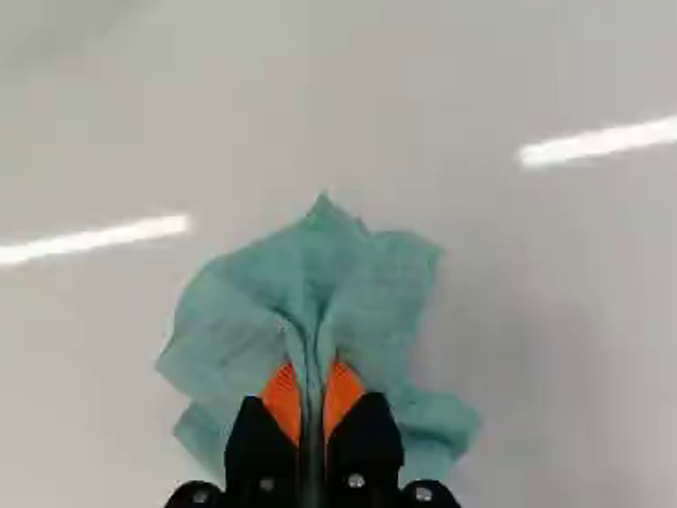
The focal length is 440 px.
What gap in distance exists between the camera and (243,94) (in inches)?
13.07

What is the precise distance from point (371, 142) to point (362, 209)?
4.8 centimetres

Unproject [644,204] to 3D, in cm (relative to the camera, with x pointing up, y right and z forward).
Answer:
(2.8, 17.7, 27.1)

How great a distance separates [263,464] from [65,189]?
30.8 centimetres

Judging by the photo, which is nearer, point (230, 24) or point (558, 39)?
point (558, 39)

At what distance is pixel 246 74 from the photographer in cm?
33.6

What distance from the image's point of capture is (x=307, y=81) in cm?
32.7

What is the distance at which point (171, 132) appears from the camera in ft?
1.092

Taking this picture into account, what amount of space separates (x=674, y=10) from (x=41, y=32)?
469 millimetres

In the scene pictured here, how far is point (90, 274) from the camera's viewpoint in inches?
12.25

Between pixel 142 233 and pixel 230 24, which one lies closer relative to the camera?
pixel 142 233

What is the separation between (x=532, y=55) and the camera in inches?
12.08

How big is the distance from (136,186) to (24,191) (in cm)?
10.0

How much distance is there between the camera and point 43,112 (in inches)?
13.98

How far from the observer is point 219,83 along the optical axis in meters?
0.337

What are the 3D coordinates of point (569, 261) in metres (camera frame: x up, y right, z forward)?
(-0.005, 0.135, 0.268)

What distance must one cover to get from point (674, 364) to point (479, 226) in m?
0.129

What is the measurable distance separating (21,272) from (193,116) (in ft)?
0.586

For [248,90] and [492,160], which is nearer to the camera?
[492,160]

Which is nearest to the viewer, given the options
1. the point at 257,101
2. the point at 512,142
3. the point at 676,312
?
the point at 676,312

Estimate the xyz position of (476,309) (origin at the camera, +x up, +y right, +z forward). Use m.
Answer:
(-0.034, 0.082, 0.268)

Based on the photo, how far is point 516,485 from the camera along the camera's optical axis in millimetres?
239

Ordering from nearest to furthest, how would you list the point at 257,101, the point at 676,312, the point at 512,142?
the point at 676,312
the point at 512,142
the point at 257,101
